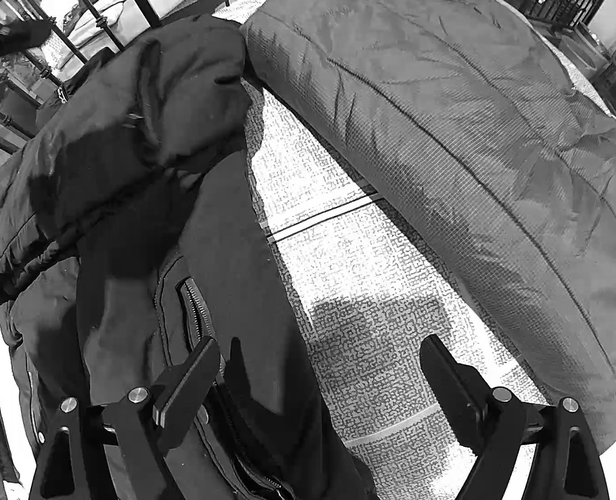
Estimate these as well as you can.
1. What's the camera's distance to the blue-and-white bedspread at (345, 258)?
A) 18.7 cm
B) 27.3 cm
A
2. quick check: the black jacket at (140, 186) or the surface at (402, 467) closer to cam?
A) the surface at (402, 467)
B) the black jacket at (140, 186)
A
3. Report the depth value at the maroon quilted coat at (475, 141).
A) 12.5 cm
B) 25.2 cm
A
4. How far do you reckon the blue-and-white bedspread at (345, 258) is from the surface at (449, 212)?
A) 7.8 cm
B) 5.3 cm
A
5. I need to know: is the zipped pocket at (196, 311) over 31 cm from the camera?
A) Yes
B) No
B
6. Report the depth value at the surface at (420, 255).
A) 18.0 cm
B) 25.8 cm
A
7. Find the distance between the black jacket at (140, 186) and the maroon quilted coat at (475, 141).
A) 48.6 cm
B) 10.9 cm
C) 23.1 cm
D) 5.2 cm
C
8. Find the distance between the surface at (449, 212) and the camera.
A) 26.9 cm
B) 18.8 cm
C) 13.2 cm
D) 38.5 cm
C
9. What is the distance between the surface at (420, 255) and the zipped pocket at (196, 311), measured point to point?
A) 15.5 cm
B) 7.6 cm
A
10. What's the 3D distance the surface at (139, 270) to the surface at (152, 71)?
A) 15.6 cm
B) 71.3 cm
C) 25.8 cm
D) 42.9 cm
A
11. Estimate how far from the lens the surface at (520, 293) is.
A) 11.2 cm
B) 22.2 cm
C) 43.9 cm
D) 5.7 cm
A
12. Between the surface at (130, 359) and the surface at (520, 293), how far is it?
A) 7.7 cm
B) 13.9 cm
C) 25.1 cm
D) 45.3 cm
C
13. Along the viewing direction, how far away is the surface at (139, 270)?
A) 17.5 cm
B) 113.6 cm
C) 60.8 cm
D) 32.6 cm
A
